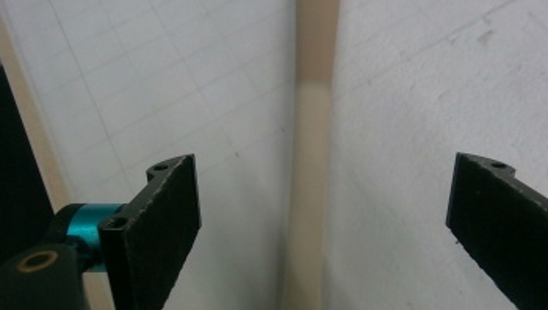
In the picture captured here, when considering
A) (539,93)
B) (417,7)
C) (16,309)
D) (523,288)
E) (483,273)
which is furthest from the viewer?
(417,7)

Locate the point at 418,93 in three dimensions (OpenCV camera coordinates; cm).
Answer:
(6.8, -2.9, 15.7)

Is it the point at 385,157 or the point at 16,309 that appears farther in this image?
the point at 385,157

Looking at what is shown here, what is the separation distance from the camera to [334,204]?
142 mm

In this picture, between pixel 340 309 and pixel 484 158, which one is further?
pixel 340 309

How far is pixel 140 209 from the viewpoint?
6.9cm

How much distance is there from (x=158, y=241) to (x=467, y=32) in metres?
0.172

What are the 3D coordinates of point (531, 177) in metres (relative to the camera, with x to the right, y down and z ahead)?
(0.109, 0.010, 0.139)

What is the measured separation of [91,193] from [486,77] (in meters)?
0.189

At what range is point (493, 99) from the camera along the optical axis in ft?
0.500

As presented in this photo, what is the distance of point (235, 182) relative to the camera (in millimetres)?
149

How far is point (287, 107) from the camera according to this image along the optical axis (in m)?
0.160

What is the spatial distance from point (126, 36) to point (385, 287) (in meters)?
0.174

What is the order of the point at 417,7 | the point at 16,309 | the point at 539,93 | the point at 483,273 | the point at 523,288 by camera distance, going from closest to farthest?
the point at 16,309 < the point at 523,288 < the point at 483,273 < the point at 539,93 < the point at 417,7

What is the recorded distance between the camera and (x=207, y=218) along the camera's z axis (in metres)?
0.145

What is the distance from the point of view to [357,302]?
0.128 meters

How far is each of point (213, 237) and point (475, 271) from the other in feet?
0.344

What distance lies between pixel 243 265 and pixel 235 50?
0.104 meters

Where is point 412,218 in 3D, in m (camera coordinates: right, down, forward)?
(0.057, 0.026, 0.137)

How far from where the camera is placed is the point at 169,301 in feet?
0.439

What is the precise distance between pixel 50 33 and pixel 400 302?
0.216 m

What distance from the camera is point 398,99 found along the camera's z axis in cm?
15.6

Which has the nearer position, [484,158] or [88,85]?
[484,158]
